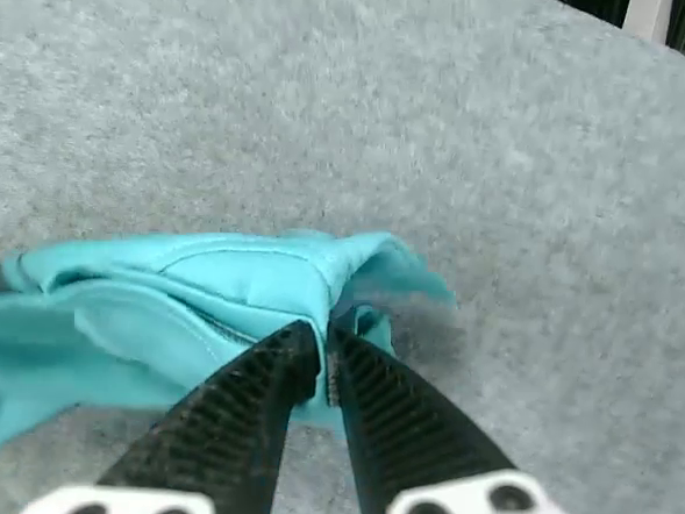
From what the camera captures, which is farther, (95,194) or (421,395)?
(95,194)

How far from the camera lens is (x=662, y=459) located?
0.28 metres

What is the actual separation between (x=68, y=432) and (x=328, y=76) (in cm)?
23.4

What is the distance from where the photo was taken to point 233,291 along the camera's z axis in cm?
14.5

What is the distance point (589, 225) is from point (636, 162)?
0.04 metres

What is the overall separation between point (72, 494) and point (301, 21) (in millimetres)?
278

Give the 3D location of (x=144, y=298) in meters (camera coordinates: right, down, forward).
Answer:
(-0.054, 0.011, 0.146)

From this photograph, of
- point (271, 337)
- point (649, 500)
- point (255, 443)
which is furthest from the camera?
point (649, 500)

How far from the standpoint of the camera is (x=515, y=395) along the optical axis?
11.14 inches

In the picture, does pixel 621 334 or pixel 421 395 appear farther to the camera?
pixel 621 334

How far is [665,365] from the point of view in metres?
0.29

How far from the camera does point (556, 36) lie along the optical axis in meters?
0.30

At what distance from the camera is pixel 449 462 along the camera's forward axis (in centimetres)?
8.6

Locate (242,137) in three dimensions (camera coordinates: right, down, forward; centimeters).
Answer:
(-5.5, -6.6, 29.2)

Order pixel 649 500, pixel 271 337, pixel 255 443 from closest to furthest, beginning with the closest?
pixel 255 443 → pixel 271 337 → pixel 649 500

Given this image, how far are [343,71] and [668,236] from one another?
7.95 inches

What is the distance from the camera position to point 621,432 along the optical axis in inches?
11.12

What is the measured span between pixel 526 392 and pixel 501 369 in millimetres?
17

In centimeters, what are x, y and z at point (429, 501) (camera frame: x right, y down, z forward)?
(1.2, 3.4, 7.5)

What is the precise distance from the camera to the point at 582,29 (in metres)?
0.30

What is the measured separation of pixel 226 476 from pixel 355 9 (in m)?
0.28

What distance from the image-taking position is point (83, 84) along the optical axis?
11.53 inches
